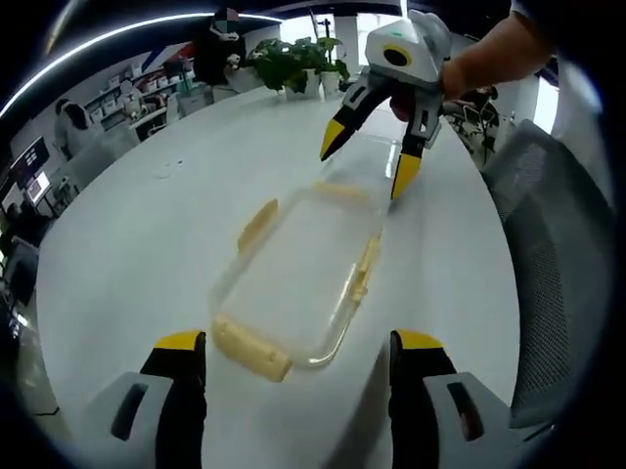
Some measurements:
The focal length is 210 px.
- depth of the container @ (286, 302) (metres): 0.158
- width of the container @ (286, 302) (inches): 4.2
